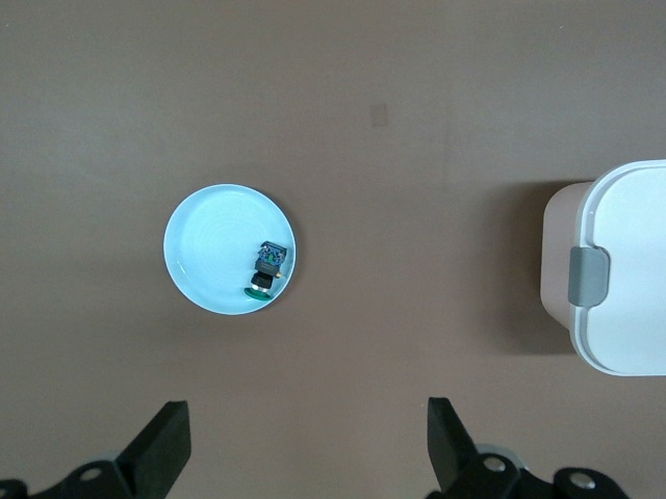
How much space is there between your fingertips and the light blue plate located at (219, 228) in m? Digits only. 0.445
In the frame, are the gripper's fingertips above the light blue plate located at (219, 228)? no
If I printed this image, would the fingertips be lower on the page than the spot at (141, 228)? yes
